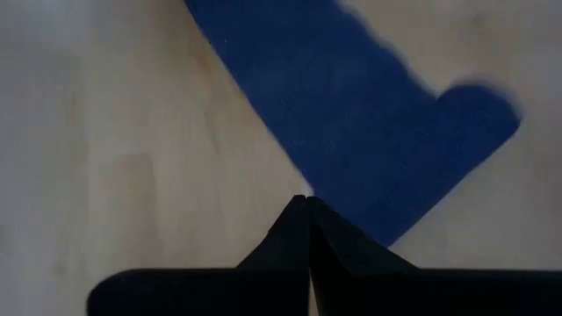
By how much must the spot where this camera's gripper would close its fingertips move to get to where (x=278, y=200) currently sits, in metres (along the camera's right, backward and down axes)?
(-0.012, -0.049, 0.003)

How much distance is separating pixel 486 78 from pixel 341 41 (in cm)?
9.3

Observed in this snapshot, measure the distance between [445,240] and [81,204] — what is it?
20.3 cm

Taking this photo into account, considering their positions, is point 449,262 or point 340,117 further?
point 340,117

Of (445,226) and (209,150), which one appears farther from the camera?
(209,150)

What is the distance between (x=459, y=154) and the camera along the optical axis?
0.16 metres

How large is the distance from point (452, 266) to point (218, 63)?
182mm

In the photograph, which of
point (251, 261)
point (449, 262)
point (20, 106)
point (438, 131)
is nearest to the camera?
point (251, 261)

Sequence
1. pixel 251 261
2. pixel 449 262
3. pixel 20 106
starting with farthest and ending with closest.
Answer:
pixel 20 106, pixel 449 262, pixel 251 261

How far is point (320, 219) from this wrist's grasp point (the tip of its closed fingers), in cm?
2.6

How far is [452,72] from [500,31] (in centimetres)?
4.8

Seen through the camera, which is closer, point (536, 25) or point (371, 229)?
point (371, 229)

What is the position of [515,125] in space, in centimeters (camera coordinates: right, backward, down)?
(13.6, -16.4, -2.1)

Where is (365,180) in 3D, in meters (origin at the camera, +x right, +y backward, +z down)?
(0.046, -0.159, 0.011)

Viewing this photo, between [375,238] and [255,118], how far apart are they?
0.318 ft

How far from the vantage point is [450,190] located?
0.15 m

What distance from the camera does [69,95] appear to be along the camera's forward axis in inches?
7.46

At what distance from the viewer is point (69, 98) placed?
189 millimetres

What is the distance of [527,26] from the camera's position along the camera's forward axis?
0.19 m

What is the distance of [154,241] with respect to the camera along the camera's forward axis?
0.15 metres

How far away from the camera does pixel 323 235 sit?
76 mm

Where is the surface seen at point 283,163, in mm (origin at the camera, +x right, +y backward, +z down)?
(0, -165, 2)

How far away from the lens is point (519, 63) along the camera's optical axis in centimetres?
17.8

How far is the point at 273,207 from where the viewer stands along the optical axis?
0.16 metres

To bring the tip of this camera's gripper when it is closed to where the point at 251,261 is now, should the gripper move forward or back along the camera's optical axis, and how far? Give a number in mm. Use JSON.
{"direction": "back", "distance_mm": 49}

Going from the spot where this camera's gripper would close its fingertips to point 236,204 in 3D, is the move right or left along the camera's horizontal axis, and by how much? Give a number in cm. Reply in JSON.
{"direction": "left", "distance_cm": 3.6}

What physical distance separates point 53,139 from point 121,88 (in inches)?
2.08
